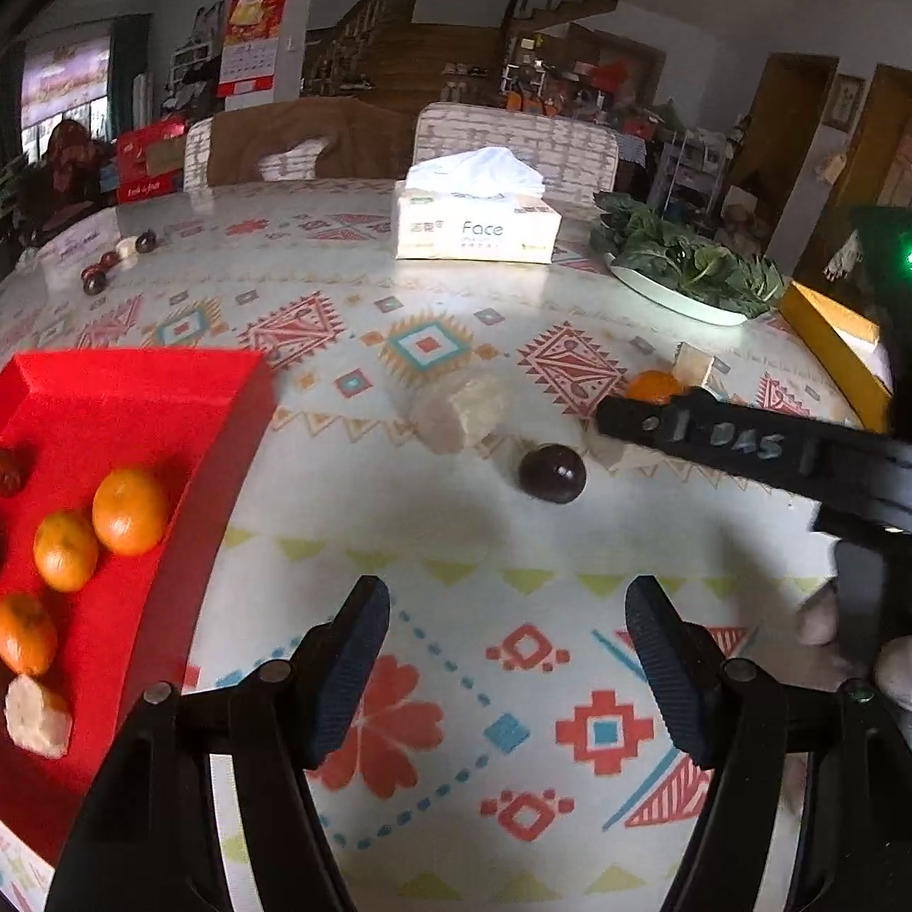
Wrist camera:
Straight-line distance, the red tray at (189, 416) to the dark round fruit at (551, 471): 188 millimeters.
From the image, the width of the dark round fruit at (551, 471) is estimated at 29 millimeters.
The dark round fruit at (551, 471) is at a depth of 180 millimeters.
